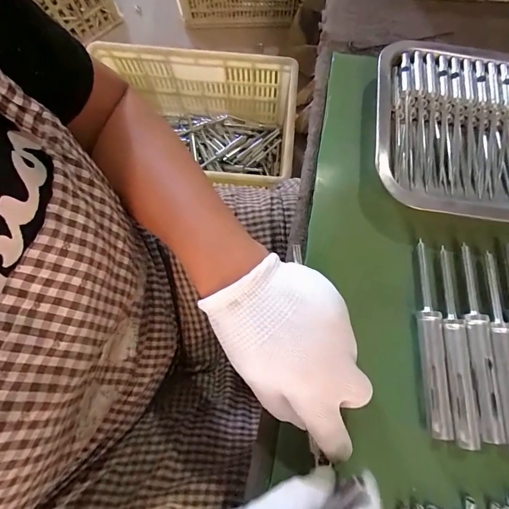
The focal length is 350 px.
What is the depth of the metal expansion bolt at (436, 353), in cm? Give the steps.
Opposite edges: (420, 240), (441, 439)
True span ≈ 16.2 cm
Apparent span = √((441 - 420)² + (439 - 240)²) = 200 px
Depth = focal length × true span / apparent span = 350 × 16.2 / 200 = 28.4 cm
